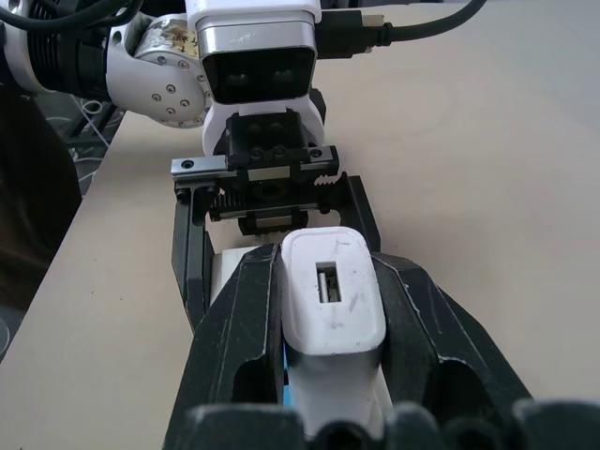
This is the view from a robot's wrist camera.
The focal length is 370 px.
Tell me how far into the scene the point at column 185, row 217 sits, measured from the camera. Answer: 6.2 inches.
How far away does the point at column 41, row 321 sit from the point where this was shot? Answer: 7.0 inches.
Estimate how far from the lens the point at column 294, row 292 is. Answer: 3.3 inches.
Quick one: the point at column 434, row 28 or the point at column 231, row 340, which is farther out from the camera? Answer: The point at column 434, row 28.
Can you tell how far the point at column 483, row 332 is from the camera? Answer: 2.6 inches.
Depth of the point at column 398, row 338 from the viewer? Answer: 2.8 inches.
